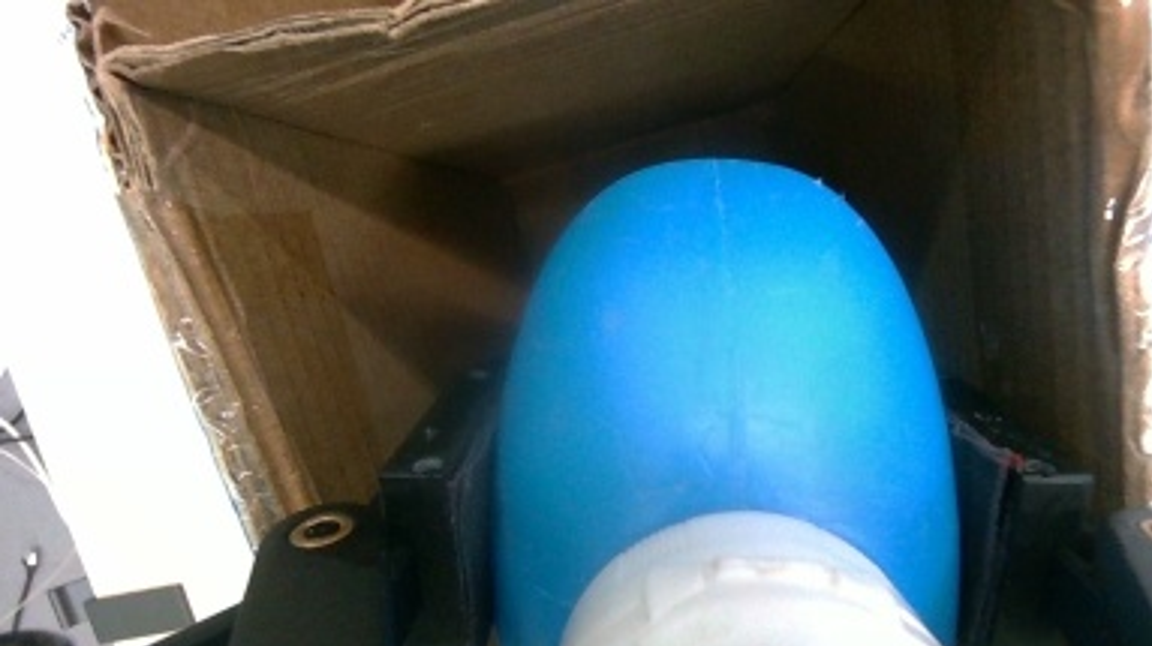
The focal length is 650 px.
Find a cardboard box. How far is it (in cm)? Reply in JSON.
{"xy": [365, 148], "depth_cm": 11.5}
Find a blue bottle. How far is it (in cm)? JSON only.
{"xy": [723, 389], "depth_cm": 7.1}
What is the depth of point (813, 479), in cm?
7.0
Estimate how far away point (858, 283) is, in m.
0.08
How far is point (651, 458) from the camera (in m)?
0.07
